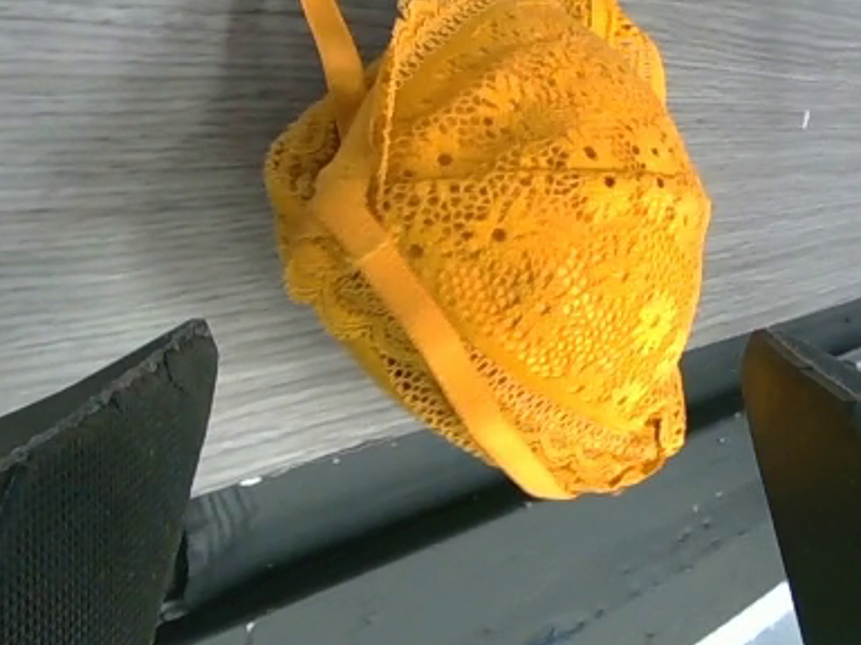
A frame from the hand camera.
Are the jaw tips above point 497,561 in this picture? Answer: yes
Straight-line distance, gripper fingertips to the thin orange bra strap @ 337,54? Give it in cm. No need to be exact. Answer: 8
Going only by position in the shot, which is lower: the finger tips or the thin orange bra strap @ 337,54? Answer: the finger tips
